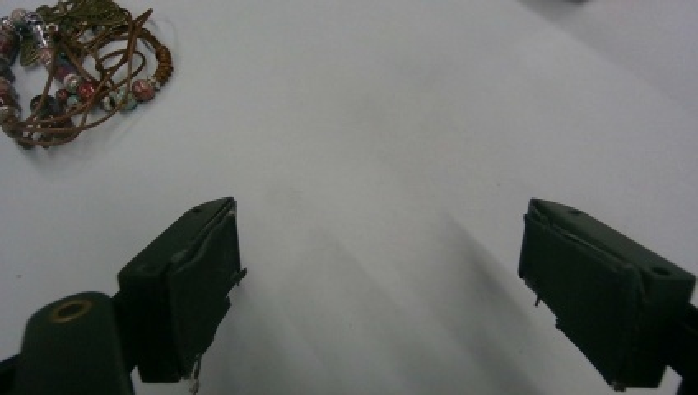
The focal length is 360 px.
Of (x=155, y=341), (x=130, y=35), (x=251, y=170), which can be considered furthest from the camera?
(x=130, y=35)

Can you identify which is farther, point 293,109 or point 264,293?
point 293,109

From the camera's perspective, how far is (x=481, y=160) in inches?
5.22

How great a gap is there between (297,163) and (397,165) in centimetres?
3.7

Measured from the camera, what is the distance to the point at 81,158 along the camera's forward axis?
136 mm

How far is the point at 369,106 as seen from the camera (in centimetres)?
14.3

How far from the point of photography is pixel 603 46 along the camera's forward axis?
15.5 centimetres

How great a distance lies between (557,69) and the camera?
0.150 m

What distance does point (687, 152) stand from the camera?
13.3 centimetres

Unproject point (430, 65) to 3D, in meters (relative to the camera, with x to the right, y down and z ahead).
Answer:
(0.035, -0.056, 0.152)

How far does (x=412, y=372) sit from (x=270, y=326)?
0.045 meters

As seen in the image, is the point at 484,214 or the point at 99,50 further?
the point at 99,50

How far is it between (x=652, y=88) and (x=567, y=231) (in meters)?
0.117

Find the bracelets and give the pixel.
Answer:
(73,68)

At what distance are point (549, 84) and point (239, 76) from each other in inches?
5.07

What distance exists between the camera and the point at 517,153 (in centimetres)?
13.3

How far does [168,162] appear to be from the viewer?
13.5 cm

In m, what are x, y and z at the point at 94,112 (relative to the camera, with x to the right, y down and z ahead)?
(-0.101, -0.034, 0.142)
